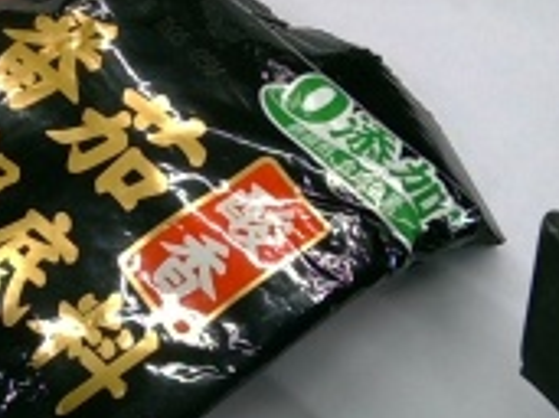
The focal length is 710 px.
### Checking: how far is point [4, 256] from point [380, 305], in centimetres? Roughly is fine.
8 centimetres

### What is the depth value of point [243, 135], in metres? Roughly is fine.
0.12 metres

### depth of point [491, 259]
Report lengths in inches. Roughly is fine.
6 inches

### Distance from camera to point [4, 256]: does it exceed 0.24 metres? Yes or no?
no

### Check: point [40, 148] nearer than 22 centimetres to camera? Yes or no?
yes

